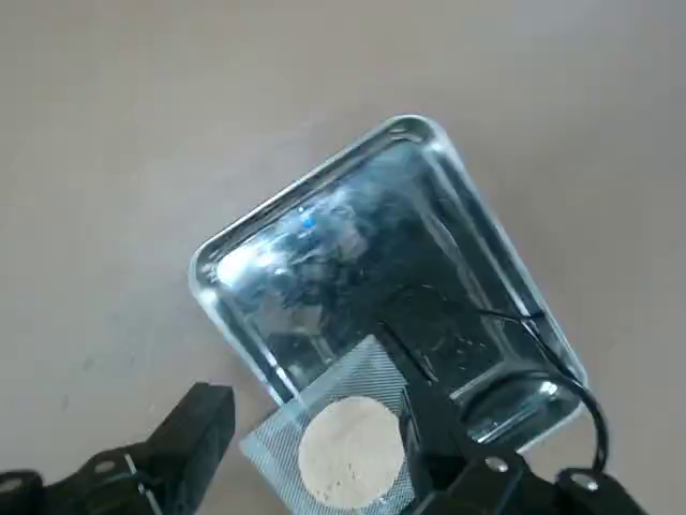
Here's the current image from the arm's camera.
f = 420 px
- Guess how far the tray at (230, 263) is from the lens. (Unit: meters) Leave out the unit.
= 0.306
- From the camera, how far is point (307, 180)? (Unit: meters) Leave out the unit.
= 0.287
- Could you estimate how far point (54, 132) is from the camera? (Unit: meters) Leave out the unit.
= 0.291
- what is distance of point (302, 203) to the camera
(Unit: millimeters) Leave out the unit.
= 305
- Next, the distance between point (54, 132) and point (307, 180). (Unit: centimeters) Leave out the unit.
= 18.3
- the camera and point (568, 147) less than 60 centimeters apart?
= yes
